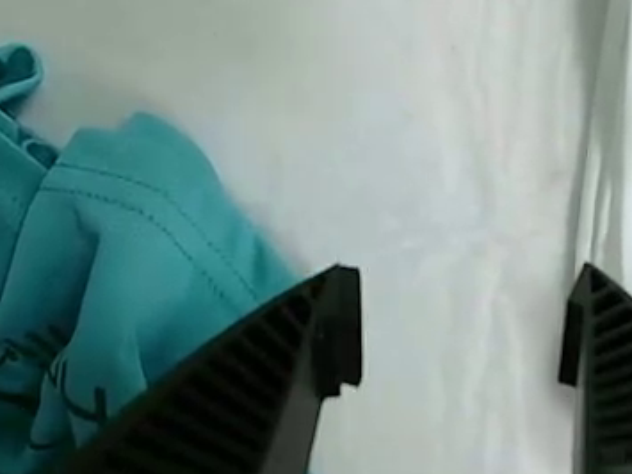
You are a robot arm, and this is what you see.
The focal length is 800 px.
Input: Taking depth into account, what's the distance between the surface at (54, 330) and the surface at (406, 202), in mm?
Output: ~98 mm
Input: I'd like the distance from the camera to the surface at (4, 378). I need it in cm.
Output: ~23 cm
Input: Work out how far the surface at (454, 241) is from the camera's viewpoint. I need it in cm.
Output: ~22 cm
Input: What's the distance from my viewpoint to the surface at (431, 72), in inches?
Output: ~8 in
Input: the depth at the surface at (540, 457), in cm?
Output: ~23 cm
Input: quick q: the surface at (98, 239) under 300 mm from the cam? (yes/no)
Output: Yes
